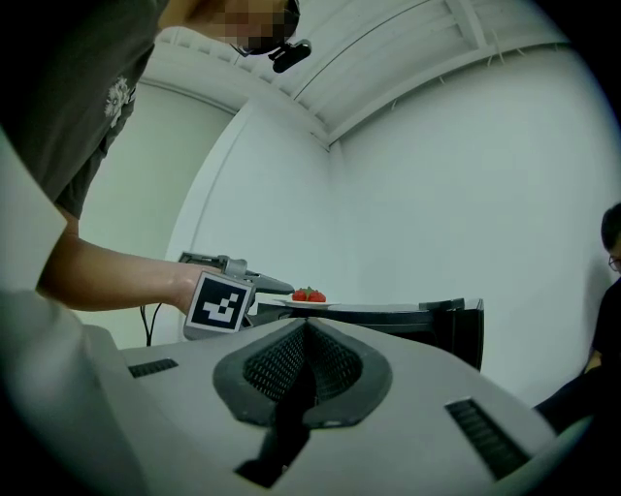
Tell me the distance between the camera and the surface at x=408, y=282. Measure in cm. Number only. 75.0
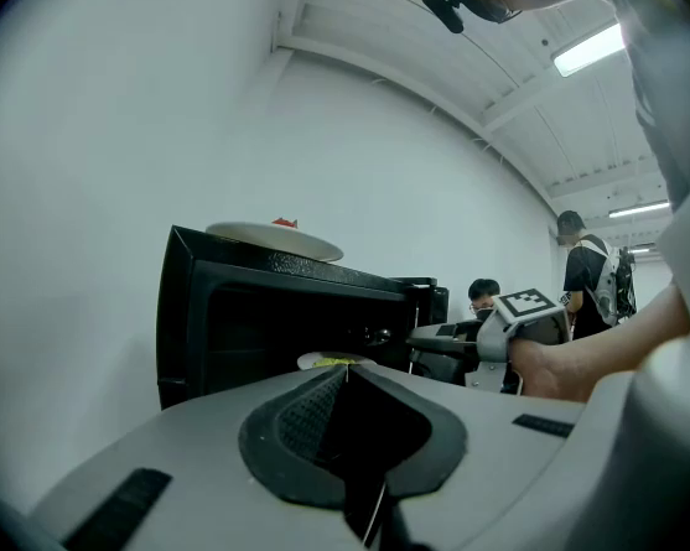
Tell me the distance between the camera and the surface at x=465, y=221. Measure in cm. Number only. 127.4
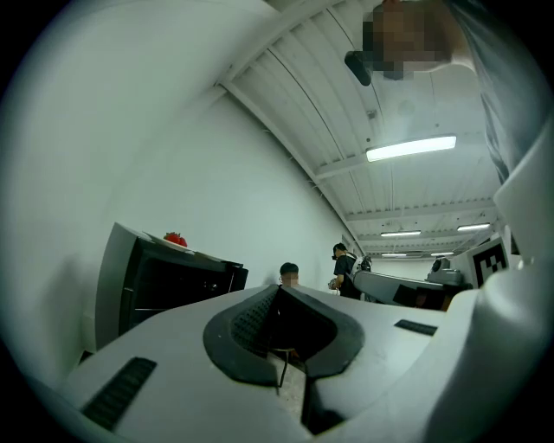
Tell me the distance between the camera and the surface at x=374, y=113. Measure in cm. Number only. 107.2
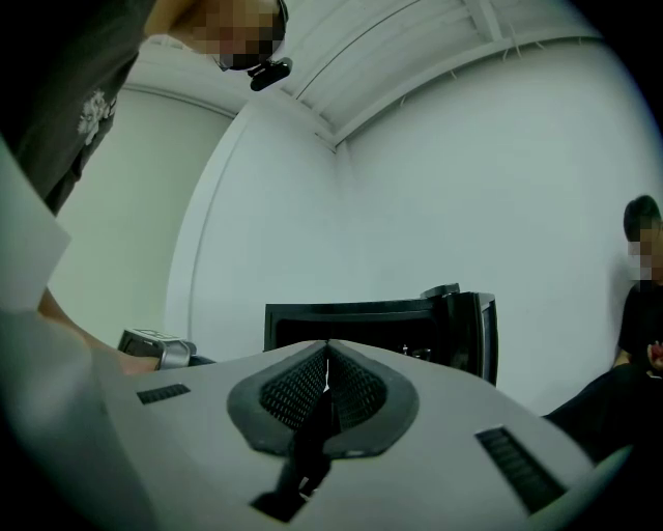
Tell me the distance between the camera and the surface at x=260, y=299. Measure in cm. Number only. 70.4
